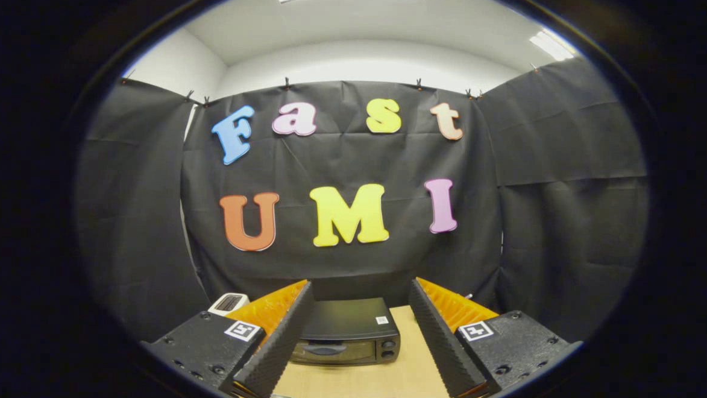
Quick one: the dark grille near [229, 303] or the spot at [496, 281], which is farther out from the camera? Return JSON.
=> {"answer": "spot at [496, 281]"}
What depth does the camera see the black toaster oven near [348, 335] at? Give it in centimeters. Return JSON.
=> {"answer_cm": 37.0}
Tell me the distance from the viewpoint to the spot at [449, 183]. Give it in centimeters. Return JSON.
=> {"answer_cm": 91.3}
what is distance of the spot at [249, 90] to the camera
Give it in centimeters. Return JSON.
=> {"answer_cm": 91.7}
